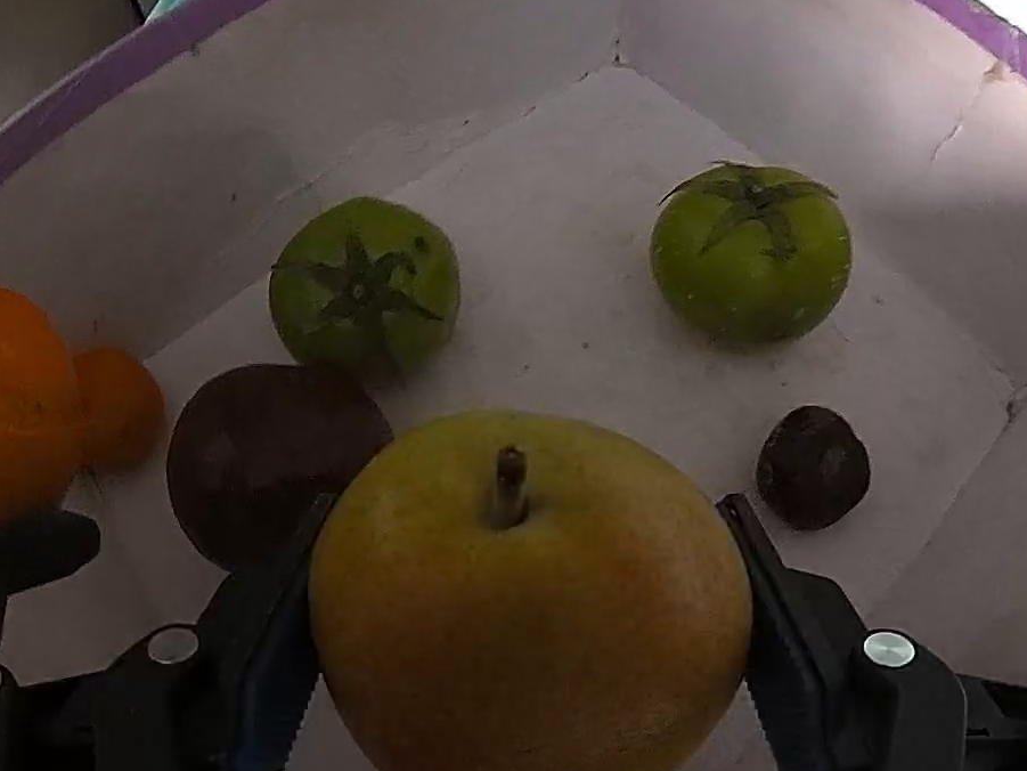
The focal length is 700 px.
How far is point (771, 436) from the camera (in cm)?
20.5
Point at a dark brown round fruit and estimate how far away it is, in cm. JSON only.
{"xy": [263, 440], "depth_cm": 16.7}
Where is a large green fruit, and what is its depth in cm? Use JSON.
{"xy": [751, 244], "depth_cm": 19.7}
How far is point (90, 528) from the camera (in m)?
0.10
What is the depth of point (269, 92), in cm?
21.0
